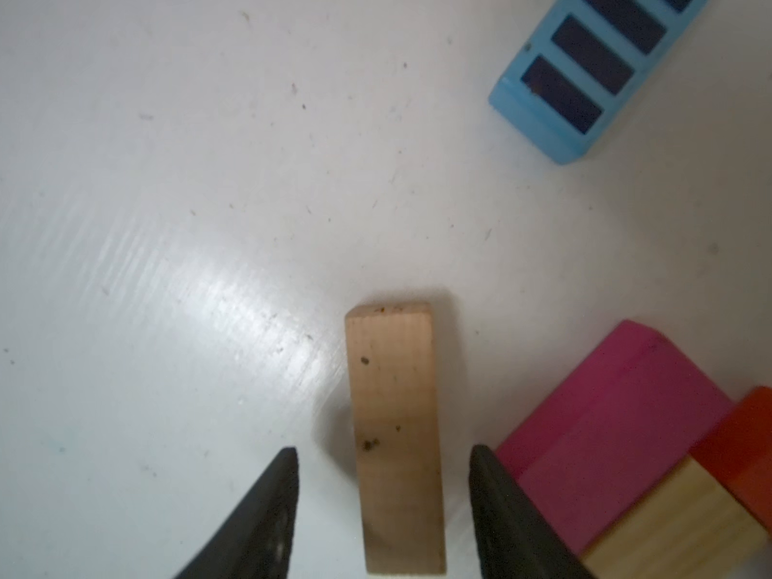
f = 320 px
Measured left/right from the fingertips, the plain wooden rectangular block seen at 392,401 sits 4 millimeters right.
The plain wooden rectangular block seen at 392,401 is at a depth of 92 millimeters.
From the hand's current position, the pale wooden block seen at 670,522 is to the right.
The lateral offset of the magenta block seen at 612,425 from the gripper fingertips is 66 millimeters right.
